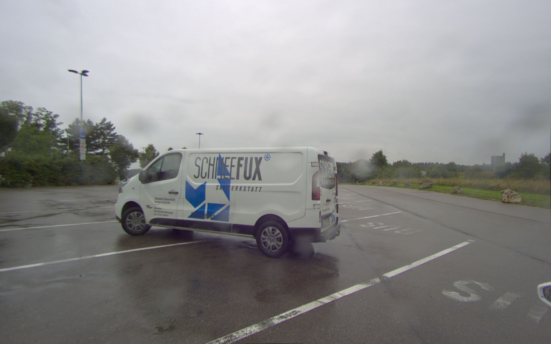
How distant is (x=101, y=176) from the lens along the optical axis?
94.5 feet

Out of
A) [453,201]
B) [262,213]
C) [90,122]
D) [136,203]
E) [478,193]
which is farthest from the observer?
[90,122]

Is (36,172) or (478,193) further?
(36,172)

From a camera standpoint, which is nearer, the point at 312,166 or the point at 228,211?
the point at 312,166

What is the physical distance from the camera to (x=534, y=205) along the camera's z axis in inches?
500

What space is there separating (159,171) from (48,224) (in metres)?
3.64

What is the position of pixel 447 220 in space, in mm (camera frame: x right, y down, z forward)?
(5522, 1449, 9174)

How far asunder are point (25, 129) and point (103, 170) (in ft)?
79.9

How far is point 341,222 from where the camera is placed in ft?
18.7

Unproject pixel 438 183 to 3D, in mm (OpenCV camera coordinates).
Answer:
(15551, 893, 27360)

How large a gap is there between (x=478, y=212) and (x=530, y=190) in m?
9.23

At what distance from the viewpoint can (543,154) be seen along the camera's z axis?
5288 centimetres

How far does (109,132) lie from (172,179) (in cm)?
5730

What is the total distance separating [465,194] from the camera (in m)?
18.5

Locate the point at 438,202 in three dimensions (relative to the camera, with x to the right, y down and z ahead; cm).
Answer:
(804, 138, 1413)

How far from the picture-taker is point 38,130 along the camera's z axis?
44.2m

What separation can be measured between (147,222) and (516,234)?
913cm

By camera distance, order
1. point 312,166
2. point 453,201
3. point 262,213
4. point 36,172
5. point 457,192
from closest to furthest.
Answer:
point 312,166, point 262,213, point 453,201, point 457,192, point 36,172

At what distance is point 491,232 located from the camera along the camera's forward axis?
7.45 metres

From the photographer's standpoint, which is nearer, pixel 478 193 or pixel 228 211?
pixel 228 211

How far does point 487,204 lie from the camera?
522 inches

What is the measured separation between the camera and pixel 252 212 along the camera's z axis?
5178mm

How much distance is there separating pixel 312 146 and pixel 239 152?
4.80 feet
